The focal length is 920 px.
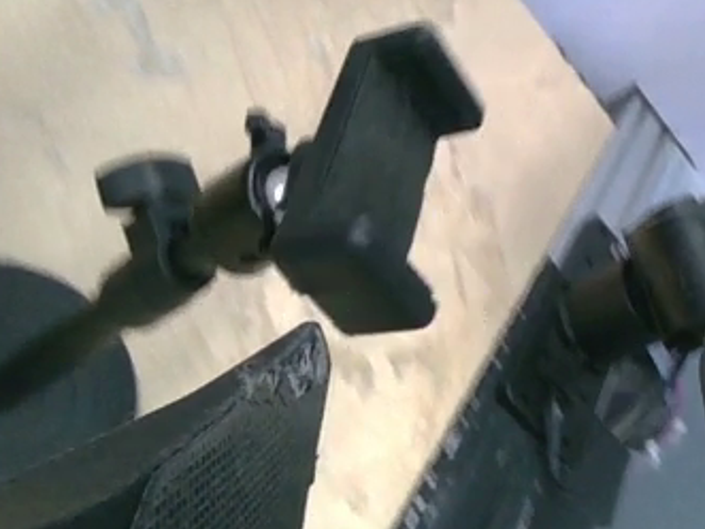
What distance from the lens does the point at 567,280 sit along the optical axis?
62.5 cm

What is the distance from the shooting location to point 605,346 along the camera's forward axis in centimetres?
58.6

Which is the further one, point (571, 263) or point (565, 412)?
point (571, 263)

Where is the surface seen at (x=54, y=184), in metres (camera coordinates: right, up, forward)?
(-0.125, 0.036, 0.439)

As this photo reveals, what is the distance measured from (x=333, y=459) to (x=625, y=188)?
383 millimetres

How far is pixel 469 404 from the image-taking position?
53.6 centimetres

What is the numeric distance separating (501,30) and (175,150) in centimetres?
33.5

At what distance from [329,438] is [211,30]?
0.755 ft

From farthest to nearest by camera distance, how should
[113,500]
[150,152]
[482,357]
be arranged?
[482,357] → [150,152] → [113,500]

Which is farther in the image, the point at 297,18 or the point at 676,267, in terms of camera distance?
the point at 297,18

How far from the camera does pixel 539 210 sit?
0.657 metres

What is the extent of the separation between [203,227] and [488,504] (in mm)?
304

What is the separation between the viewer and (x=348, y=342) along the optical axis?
1.654 ft

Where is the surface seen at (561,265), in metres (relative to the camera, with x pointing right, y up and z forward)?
(0.147, -0.002, 0.640)

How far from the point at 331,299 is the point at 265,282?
0.893ft

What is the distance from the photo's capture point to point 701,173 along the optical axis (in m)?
0.835

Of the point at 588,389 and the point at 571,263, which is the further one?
the point at 571,263

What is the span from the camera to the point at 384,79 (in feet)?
0.769

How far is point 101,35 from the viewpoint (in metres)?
0.484

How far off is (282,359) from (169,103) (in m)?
0.383

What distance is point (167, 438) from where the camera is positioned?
0.341 ft

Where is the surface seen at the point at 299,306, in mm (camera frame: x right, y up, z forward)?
(-24, -21, 493)

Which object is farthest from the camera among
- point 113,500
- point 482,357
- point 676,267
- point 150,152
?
point 482,357
